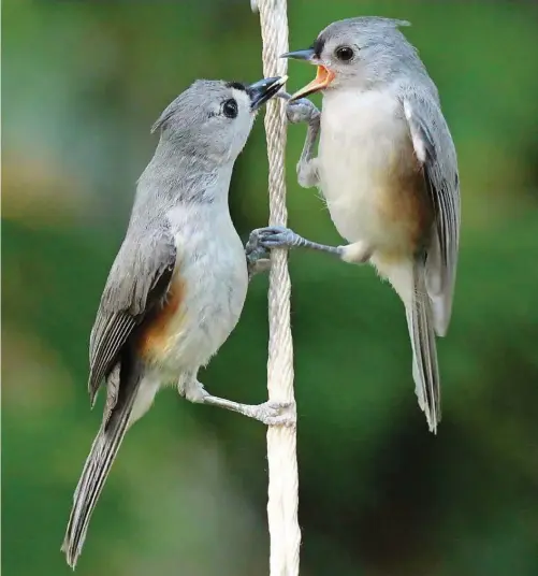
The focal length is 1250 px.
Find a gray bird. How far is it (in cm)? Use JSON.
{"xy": [174, 279], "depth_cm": 37.3}
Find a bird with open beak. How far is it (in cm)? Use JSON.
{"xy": [381, 175], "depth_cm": 37.8}
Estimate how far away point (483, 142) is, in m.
0.49
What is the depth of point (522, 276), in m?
0.48
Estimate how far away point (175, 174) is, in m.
0.38
